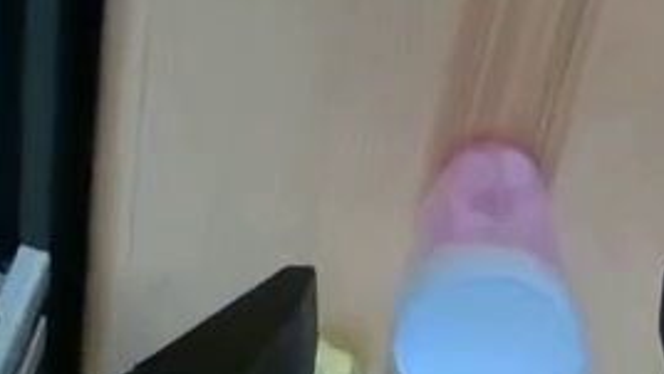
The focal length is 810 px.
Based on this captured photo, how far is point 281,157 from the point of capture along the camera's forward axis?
175 mm

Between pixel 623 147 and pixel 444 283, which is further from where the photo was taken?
pixel 623 147

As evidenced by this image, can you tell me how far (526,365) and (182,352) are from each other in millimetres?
46

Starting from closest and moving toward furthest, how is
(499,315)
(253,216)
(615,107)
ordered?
1. (499,315)
2. (615,107)
3. (253,216)

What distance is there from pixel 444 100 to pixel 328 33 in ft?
0.09

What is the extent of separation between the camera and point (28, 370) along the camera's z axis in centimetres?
19.4

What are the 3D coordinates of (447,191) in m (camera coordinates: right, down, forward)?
(0.022, 0.001, 0.150)

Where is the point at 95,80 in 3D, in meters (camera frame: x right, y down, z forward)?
(-0.050, -0.023, 0.180)

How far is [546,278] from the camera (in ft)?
0.33

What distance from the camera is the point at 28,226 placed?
0.619 ft

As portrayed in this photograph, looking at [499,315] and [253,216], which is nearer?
[499,315]

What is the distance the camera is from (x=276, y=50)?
0.17 m

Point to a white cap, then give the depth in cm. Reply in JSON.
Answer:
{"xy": [486, 293], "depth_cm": 10.0}

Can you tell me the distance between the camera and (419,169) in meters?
0.17

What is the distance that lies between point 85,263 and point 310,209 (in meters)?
0.06

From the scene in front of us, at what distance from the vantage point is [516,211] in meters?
0.13

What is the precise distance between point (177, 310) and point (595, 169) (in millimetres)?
101

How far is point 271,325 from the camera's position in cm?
8.4
